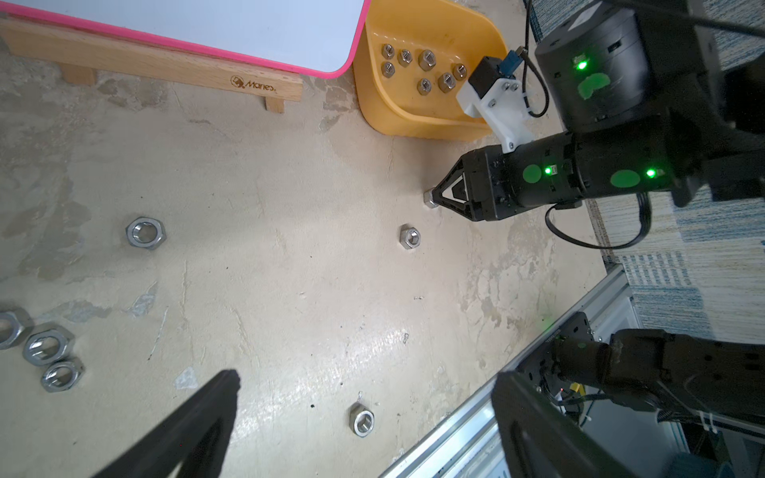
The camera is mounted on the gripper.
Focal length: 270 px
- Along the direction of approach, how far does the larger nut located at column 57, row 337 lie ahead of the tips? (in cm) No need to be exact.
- Approximately 7 cm.
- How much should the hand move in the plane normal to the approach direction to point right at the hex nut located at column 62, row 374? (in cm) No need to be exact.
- The alignment correction needed for the hex nut located at column 62, row 374 in gripper coordinates is 22 cm to the left and 8 cm down.
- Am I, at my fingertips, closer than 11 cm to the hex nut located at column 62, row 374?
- No
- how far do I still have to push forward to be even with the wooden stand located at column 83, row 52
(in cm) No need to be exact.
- Around 15 cm forward.
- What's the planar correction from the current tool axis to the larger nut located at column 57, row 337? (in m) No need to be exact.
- The in-plane displacement from the gripper axis to the larger nut located at column 57, row 337 amounts to 0.22 m to the left and 0.06 m down.
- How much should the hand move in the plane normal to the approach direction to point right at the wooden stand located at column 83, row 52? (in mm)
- You'd move 195 mm to the left and 109 mm up.
